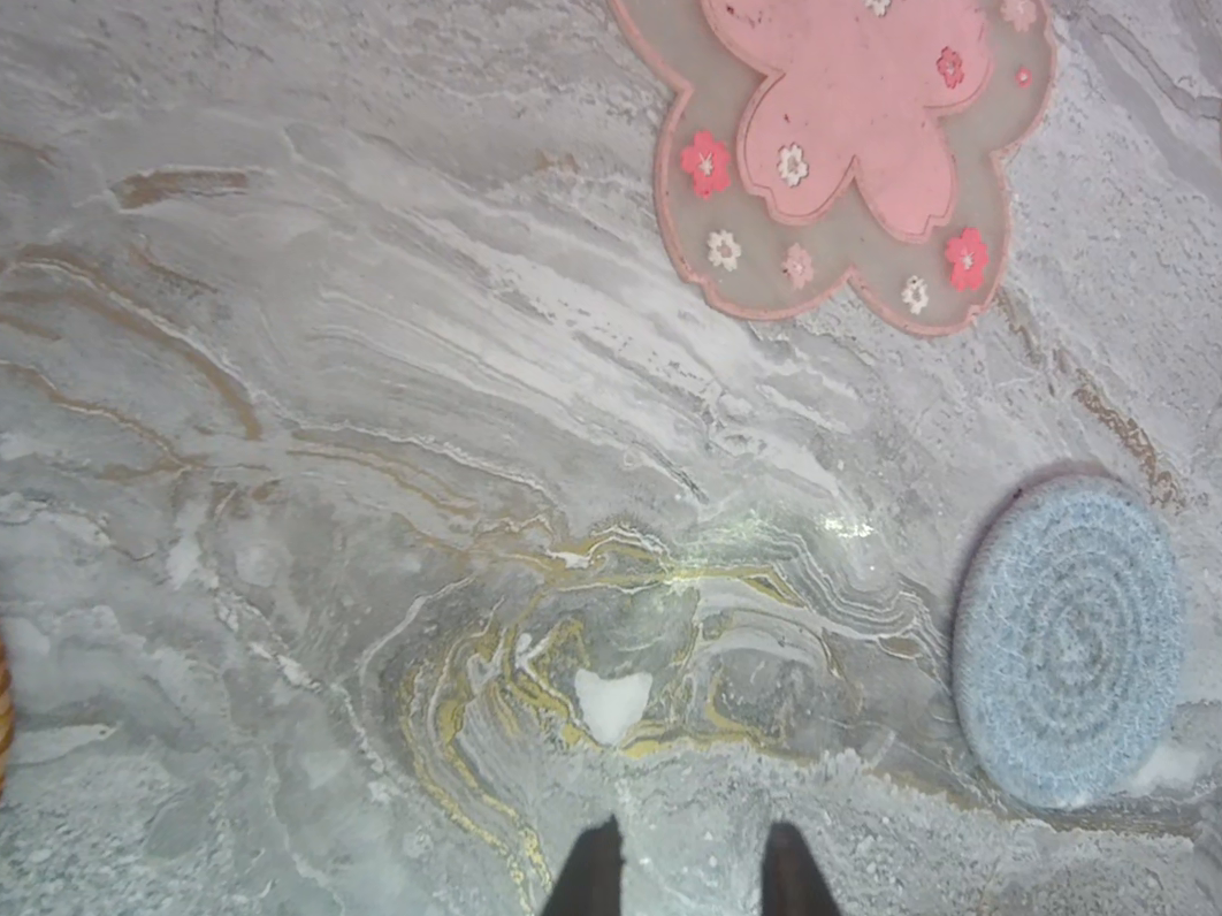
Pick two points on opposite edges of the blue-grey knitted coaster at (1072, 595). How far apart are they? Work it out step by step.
True span ≈ 10.4 cm
Edge pixels: (1069, 476), (1069, 807)
Span in pixels = 807 − 476 = 331 px
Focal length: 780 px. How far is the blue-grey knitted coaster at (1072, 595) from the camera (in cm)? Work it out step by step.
Distance from the camera = focal length × true span ÷ span in pixels = 780 × 10.4 ÷ 331 = 24.5 cm
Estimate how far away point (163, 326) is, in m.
0.159
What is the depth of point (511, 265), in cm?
18.7
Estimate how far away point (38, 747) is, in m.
0.152
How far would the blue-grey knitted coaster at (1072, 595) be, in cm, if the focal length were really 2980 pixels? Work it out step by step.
Distance from the camera = focal length × true span ÷ span in pixels = 2980 × 10.4 ÷ 331 = 93.6 cm
